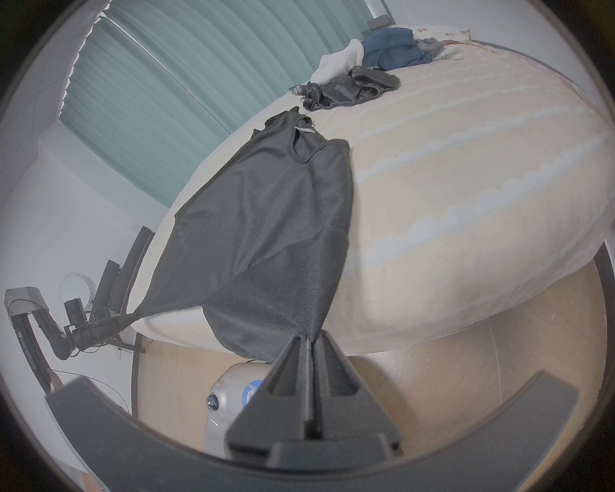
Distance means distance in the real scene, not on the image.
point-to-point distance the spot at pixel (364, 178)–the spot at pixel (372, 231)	59 mm
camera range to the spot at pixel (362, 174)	150 mm
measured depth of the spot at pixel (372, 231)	118 mm
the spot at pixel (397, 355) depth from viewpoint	365 mm
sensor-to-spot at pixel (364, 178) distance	146 mm
